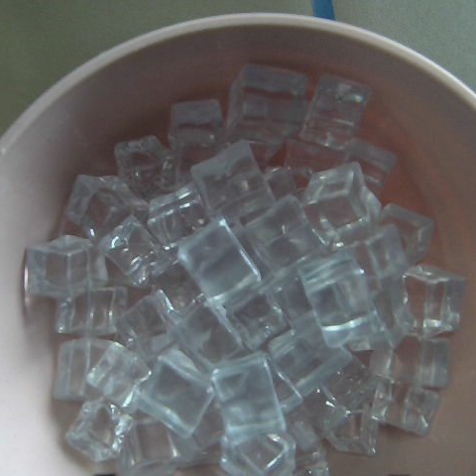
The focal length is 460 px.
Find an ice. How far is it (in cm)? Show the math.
Position in the image: (177, 394)
Opposite edges: (151, 374), (205, 410)
Size in pixels = √((205 - 151)² + (410 - 374)²) = 65 px
Physical size ≈ 2.5 cm
Distance from the camera = focal length · physical size / size in pixels = 460 · 2.5 / 65 = 17.7 cm
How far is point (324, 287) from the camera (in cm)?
16.6
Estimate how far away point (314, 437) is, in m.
0.19
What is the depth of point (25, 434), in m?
0.17
